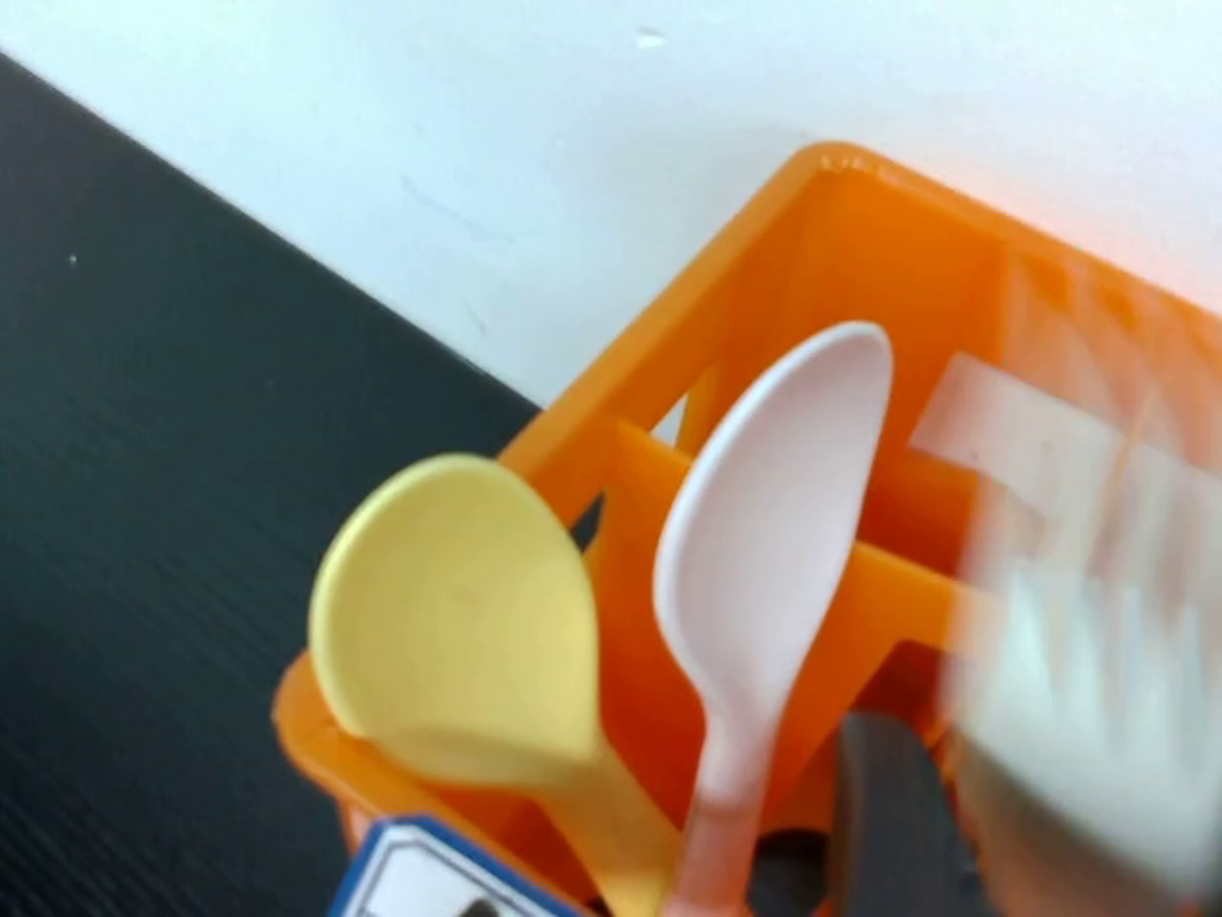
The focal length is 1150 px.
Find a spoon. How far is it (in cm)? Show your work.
Location: (451, 602)
Edge pixels: (377, 744), (597, 667)
Apparent span = √((597 − 377)² + (744 − 667)²) = 233 px
True span ≈ 3.0 cm
Depth = focal length × true span / apparent span = 1150 × 3.0 / 233 = 14.8 cm
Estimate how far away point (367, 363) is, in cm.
34.2
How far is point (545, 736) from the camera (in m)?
0.142
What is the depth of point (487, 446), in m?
0.329
